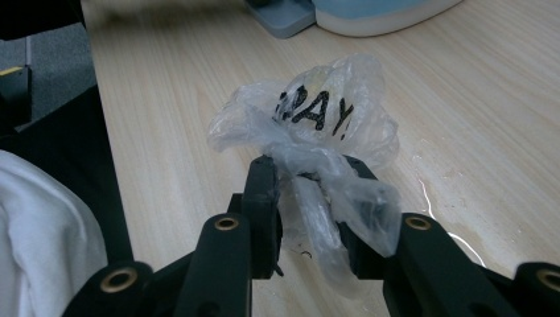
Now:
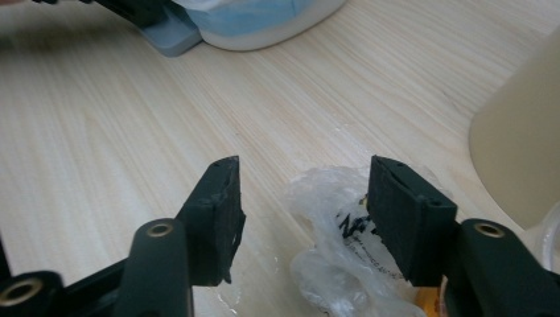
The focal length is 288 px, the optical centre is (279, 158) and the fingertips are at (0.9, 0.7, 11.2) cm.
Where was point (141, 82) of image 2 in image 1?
[251, 62]
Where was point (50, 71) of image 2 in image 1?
[168, 46]
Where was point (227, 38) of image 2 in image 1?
[345, 22]
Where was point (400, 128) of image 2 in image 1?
[553, 139]
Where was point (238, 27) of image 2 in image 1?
[359, 9]
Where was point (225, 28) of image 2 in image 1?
[345, 10]
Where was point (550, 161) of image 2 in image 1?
out of view
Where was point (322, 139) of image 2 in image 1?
[449, 140]
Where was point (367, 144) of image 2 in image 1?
[507, 153]
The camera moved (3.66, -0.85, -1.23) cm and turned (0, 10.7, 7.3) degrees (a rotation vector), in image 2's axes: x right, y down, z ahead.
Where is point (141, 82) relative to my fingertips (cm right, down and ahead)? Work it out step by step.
Same point in image 1: (251, 62)
Lens distortion: small
Corrected for the turn = (251, 62) rotated by (0, -10.7, -7.3) degrees = (182, 66)
Disparity in x = 182 - 141 = 41 px
Pixels from centre = 182 - 279 = -97 px
Depth = (focal length * move right - pixels from centre * move ahead) / disparity = (288 * 3.66 - (-97) * (-1.23)) / 41 = (1054.08 - 119.31) / 41 = 934.77 / 41 = 22.8 cm
Right of the camera = (x - centre x) * depth / focal length = (141 - 279) * 22.8 / 288 = -10.9 cm
Down from the camera = (y - centre y) * depth / focal length = (82 - 158) * 22.8 / 288 = -6.0 cm
From the fingertips = (right, down, depth) - fingertips = (-10.9, -6.0, 22.8) - (0.9, 0.7, 11.2) = (-11.8, -6.7, 11.6) cm
If I closed now, would that point be between the fingertips? no
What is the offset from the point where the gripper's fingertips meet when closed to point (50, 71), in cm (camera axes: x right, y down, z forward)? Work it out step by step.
Same point in image 1: (168, 46)
Lens distortion: small
Corrected for the turn = (168, 46) rotated by (0, -10.7, -7.3) degrees = (85, 55)
Disparity in x = 85 - 50 = 35 px
Pixels from centre = 85 - 279 = -194 px
Depth = (focal length * move right - pixels from centre * move ahead) / disparity = (288 * 3.66 - (-194) * (-1.23)) / 35 = (1054.08 - 238.62) / 35 = 815.46 / 35 = 23.3 cm
Right of the camera: about -18.7 cm
Down from the camera: about -7.0 cm
From the fingertips = (right, down, depth) - fingertips = (-18.7, -7.0, 23.3) - (0.9, 0.7, 11.2) = (-19.6, -7.7, 12.1) cm
If I closed now, would that point be between the fingertips? no
